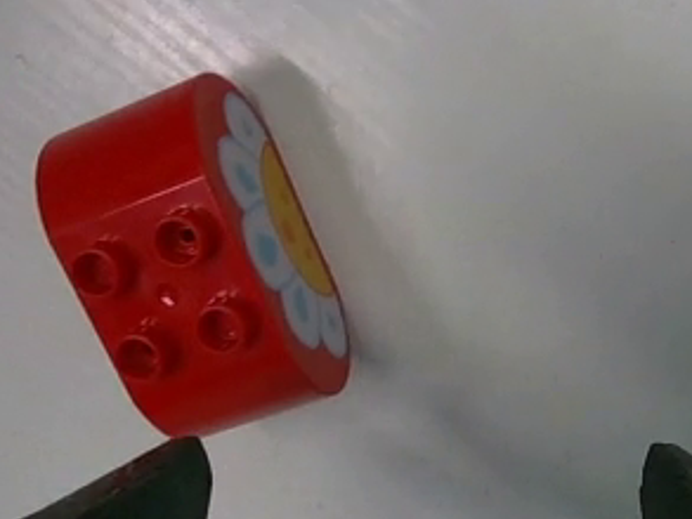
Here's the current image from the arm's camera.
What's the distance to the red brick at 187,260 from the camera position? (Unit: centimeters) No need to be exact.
Approximately 16 cm.
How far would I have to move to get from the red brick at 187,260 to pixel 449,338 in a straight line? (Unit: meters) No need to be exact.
It comes to 0.06 m.
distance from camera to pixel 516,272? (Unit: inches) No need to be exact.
Somewhere near 7 in.
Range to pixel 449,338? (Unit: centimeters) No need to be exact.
I'd say 19 cm.
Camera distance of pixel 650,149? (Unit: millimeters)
The depth is 169 mm.
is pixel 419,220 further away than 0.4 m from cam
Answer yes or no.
No.
